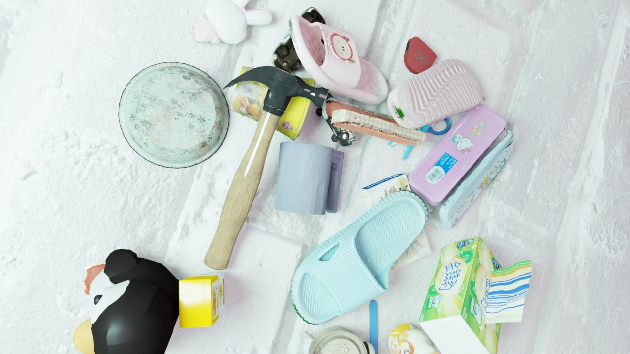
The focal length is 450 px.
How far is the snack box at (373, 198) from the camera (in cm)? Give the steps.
Opposite edges: (382, 180), (415, 260)
Physical size ≈ 15.0 cm
Apparent size = √((415 − 382)² + (260 − 180)²) = 87 px
Distance = focal length × physical size ÷ apparent size = 450 × 15.0 ÷ 87 = 77.6 cm
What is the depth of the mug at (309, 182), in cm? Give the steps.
Opposite edges: (309, 143), (309, 214)
Physical size ≈ 11.1 cm
Apparent size = 214 − 143 = 71 px
Distance = focal length × physical size ÷ apparent size = 450 × 11.1 ÷ 71 = 70.4 cm
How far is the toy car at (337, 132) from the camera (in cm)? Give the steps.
Opposite edges: (325, 95), (352, 142)
Physical size ≈ 8.8 cm
Apparent size = √((352 − 325)² + (142 − 95)²) = 54 px
Distance = focal length × physical size ÷ apparent size = 450 × 8.8 ÷ 54 = 73.3 cm
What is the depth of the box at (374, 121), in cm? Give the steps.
Opposite edges: (325, 109), (424, 143)
Physical size ≈ 16.6 cm
Apparent size = √((424 − 325)² + (143 − 109)²) = 105 px
Distance = focal length × physical size ÷ apparent size = 450 × 16.6 ÷ 105 = 71.1 cm
